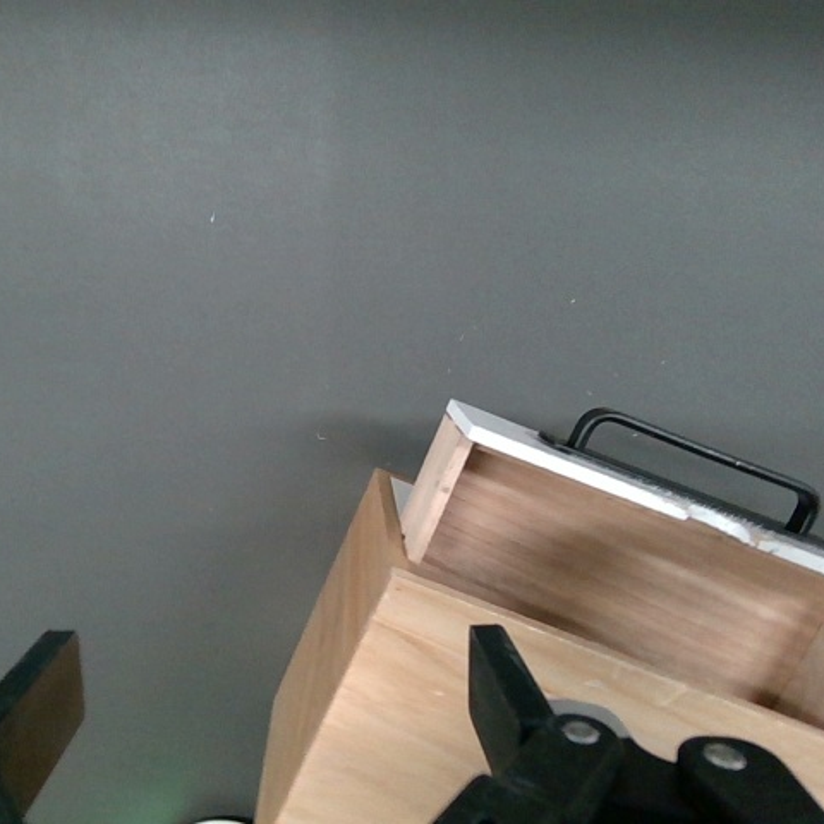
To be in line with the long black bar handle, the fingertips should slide 0.326 metres right.
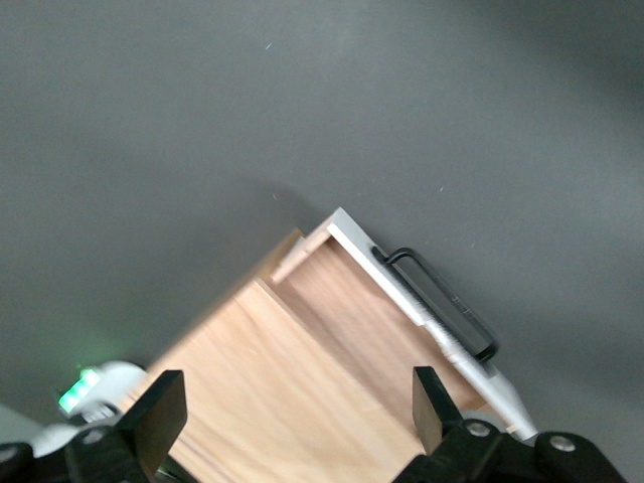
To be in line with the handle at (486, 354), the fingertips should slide 0.195 metres right.
